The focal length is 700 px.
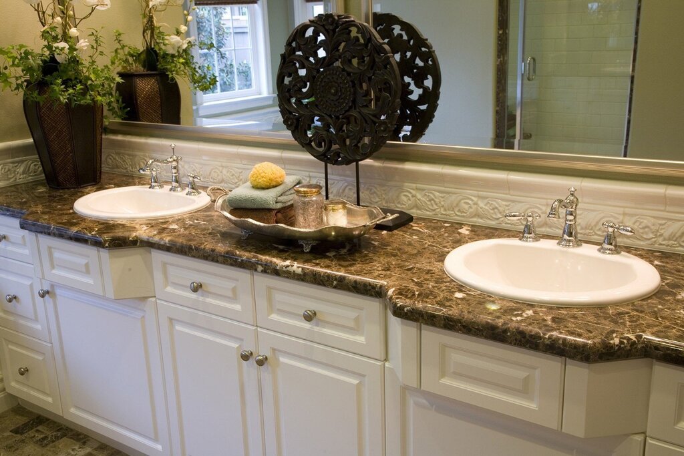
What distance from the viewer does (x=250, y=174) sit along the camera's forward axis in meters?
1.92

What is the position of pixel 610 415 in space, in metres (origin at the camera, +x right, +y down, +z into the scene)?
(0.49, 0.34, 1.27)

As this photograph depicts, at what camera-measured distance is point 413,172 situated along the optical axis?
2.01 metres

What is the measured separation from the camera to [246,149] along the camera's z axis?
2.36 metres

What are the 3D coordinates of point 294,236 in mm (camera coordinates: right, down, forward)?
(-115, 20, 1709)

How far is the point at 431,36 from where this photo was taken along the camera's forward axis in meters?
1.92

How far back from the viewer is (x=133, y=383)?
214 cm

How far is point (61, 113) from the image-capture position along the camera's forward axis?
7.88 feet

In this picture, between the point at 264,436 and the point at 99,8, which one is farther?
the point at 99,8

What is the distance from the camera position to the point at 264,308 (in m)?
1.76

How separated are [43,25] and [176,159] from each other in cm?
70

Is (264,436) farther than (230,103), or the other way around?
(230,103)

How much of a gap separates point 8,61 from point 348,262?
1.61m

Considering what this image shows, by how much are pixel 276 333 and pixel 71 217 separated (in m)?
0.82

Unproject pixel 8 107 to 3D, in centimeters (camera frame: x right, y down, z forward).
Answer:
(-123, -45, 258)

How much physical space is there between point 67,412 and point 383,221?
1.34 metres

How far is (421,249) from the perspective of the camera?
175cm

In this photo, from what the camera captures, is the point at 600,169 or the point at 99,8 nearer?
the point at 600,169

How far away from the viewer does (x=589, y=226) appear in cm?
176

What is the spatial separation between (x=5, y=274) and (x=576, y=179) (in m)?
1.87

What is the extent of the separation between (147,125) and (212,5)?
1.79 feet
